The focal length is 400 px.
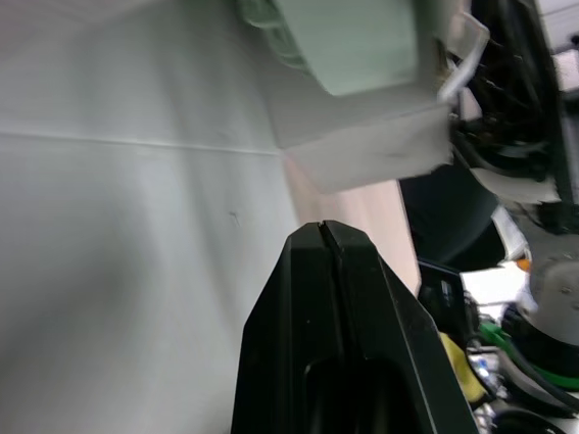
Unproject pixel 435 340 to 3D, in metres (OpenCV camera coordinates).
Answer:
(0.022, 0.019, 0.061)

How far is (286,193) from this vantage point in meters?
0.200

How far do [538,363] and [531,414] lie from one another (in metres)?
0.038

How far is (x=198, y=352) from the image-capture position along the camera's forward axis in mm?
110

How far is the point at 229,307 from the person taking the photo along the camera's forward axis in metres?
0.129

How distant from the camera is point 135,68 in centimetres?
10.7

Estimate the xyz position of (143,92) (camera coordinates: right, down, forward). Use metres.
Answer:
(-0.039, -0.034, 0.109)

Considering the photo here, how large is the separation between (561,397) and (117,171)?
0.298 m

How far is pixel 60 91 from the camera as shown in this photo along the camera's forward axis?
3.29 inches

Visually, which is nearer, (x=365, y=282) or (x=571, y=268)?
(x=365, y=282)

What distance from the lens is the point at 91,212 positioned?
86 mm

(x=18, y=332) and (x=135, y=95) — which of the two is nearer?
(x=18, y=332)

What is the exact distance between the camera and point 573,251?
21.7 cm

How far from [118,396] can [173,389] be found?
0.055 feet

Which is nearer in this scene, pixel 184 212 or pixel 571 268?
pixel 184 212

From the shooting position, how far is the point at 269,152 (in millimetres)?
187

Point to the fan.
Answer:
(341, 17)

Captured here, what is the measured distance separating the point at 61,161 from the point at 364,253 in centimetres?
6.3
